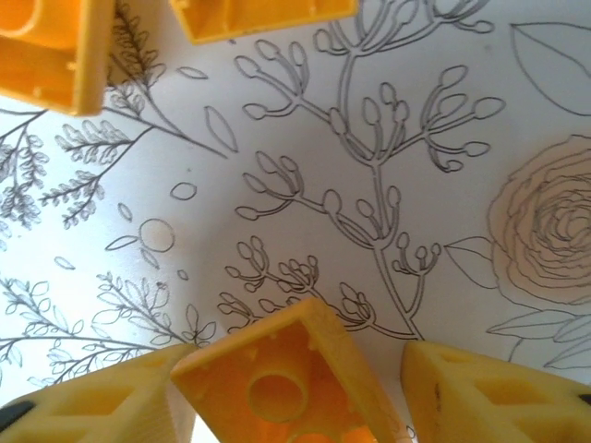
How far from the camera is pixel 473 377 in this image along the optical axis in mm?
71

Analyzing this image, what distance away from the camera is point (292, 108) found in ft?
0.254

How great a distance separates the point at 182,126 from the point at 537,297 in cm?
9.1

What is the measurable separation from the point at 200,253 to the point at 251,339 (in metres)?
0.027

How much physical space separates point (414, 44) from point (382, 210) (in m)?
0.035

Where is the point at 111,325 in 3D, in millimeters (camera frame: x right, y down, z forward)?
(-51, 28, 98)

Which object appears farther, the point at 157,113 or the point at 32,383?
the point at 32,383

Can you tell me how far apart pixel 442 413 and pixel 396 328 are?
22 millimetres

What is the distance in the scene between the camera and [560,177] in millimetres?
76

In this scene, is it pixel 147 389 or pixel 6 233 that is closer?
pixel 147 389

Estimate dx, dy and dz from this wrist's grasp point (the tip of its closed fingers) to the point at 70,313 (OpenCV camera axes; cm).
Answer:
(-6.4, -1.0, 0.5)

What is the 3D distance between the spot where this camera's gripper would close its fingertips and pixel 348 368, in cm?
2.2

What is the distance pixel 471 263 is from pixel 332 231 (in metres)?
0.033

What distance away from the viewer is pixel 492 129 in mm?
75

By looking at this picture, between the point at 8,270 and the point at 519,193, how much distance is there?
0.423 ft

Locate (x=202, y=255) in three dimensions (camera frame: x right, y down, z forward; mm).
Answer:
(-24, 8, 89)

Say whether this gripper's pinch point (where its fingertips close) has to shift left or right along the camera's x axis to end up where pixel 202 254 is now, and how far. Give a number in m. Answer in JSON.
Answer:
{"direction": "left", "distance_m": 0.025}

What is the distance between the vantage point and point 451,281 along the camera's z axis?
85mm

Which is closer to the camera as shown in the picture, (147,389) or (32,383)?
(147,389)

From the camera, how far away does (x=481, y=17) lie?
69mm

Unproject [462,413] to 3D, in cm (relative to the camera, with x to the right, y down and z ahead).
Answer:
(2.9, 3.4, 6.4)

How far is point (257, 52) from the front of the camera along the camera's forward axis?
0.246 ft

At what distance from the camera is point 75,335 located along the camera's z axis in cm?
10.0

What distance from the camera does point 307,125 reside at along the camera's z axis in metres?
0.078
